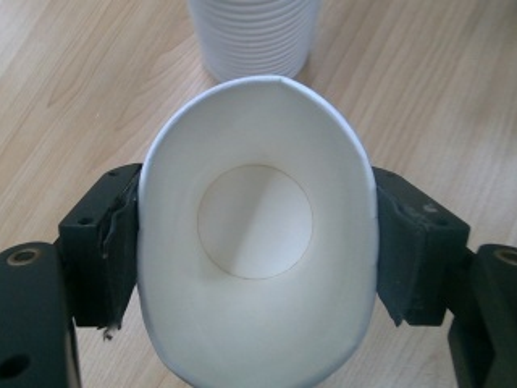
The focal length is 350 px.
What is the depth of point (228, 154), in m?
0.114
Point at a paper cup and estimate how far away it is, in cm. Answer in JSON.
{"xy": [256, 243], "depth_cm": 12.2}
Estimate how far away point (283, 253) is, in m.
0.120
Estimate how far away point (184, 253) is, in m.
0.111
